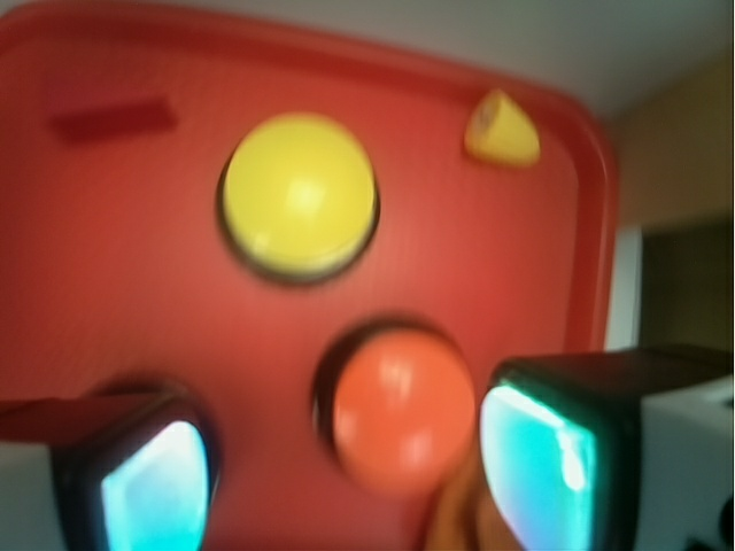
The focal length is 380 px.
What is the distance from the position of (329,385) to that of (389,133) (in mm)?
144

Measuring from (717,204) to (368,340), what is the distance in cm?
17.7

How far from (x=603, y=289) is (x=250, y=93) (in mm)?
233

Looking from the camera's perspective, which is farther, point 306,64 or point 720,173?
point 306,64

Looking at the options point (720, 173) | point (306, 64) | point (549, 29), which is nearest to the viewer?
point (720, 173)

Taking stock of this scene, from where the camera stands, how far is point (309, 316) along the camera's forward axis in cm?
20.5

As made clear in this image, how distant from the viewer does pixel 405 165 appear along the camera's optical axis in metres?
0.218

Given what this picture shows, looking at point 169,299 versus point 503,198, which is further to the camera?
point 503,198

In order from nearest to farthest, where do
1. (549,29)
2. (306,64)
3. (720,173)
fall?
(720,173) → (549,29) → (306,64)

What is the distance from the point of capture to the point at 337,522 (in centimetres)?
19.9

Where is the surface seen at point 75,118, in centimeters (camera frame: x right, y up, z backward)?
(-13.7, 8.1, -17.8)

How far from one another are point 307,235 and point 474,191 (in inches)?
4.39

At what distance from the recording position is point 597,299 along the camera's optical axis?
215mm

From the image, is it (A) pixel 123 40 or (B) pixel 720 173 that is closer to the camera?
(B) pixel 720 173

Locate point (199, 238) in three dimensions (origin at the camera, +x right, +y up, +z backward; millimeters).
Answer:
(-80, 23, -201)

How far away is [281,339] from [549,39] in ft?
0.694

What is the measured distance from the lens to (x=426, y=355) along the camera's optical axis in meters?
0.177

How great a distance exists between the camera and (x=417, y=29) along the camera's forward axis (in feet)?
0.644

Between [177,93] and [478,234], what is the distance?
18.9 cm

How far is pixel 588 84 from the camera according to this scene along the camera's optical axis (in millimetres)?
209

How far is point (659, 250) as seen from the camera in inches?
9.55

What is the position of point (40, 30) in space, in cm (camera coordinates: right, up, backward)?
(-17.8, 14.5, -19.2)

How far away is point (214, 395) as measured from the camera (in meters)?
0.196
